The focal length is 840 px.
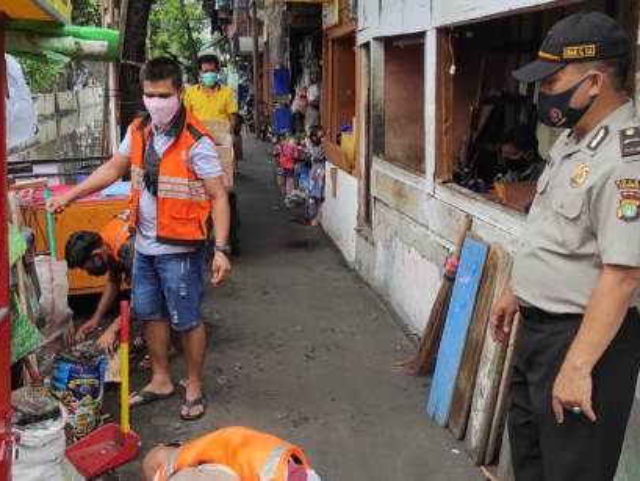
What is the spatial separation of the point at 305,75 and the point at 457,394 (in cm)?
952

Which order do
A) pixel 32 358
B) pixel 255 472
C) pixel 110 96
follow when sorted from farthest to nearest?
pixel 110 96, pixel 32 358, pixel 255 472

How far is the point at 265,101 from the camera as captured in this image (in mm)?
21564

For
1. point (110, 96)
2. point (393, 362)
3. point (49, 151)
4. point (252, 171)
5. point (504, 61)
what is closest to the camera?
point (393, 362)

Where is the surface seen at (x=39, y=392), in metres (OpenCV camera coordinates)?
(-1.28, 0.69, 3.76)

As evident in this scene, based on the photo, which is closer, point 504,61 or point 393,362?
point 393,362

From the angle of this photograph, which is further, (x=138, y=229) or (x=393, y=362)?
(x=393, y=362)

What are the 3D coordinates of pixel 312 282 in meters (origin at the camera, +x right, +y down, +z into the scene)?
(-0.07, 0.39, 7.68)

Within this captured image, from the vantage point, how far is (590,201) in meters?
2.39

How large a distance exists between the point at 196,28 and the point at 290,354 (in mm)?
39180

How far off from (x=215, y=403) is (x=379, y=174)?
3.01m

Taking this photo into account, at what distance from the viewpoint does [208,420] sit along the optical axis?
14.6 ft

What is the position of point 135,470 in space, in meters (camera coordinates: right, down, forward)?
(-0.85, 1.06, 3.81)

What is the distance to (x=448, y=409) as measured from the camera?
4.42m

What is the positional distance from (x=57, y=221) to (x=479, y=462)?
138 inches

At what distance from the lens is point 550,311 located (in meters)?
2.58

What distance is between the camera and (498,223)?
451 centimetres

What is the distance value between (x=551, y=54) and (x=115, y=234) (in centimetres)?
320

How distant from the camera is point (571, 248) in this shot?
8.11ft

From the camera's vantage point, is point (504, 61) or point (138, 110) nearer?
point (504, 61)

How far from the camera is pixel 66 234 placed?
6.00 metres

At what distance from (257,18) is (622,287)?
64.0 feet

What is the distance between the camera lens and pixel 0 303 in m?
2.88
